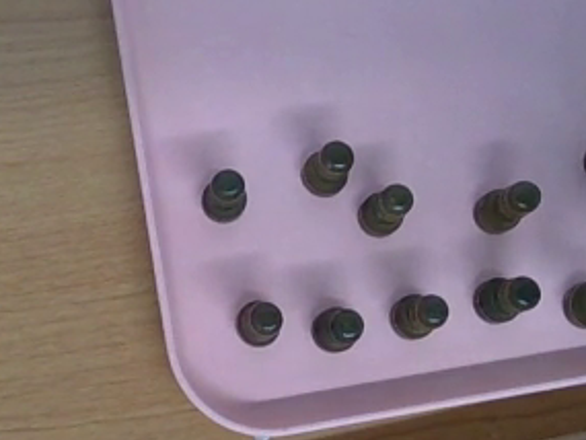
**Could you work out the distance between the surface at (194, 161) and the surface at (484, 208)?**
10.3 centimeters

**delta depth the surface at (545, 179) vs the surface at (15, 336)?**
4.1 centimeters

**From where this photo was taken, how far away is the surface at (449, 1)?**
31.6 centimeters

